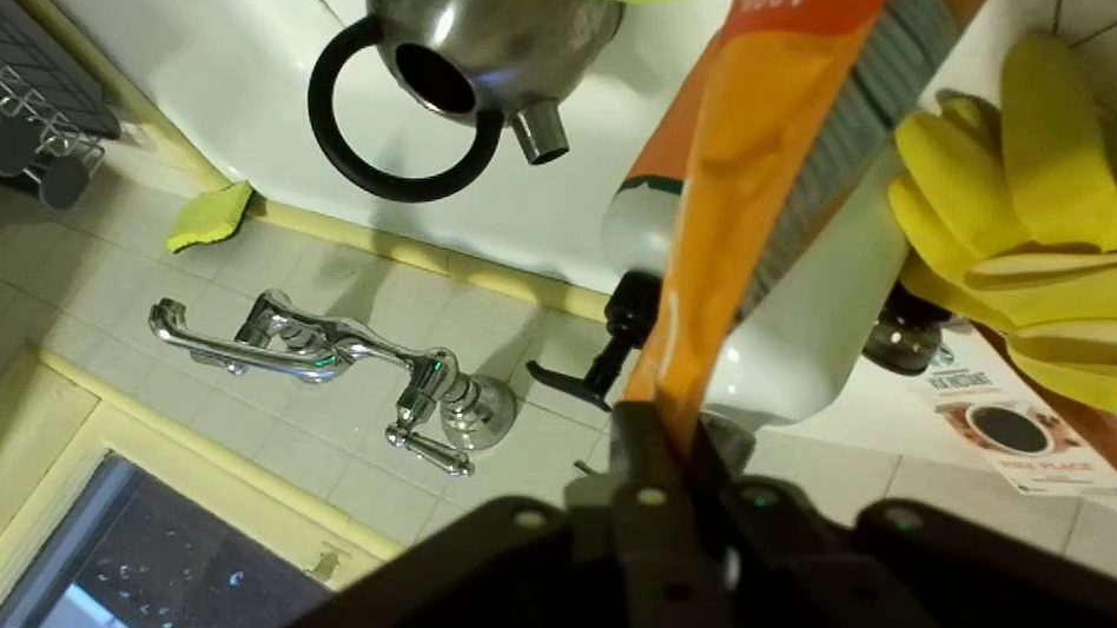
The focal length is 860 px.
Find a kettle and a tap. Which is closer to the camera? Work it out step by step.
Kettle: pixel (487, 35), depth ~ 61.1 cm
Tap: pixel (330, 342), depth ~ 76.2 cm
Compare the depths: 61.1 < 76.2
Closer to the camera: kettle
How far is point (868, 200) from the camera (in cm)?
37.2
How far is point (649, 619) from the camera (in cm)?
9.2
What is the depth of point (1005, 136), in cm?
32.9
